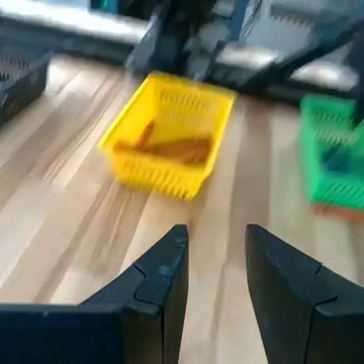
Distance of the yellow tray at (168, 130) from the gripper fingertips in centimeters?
34.4 centimetres
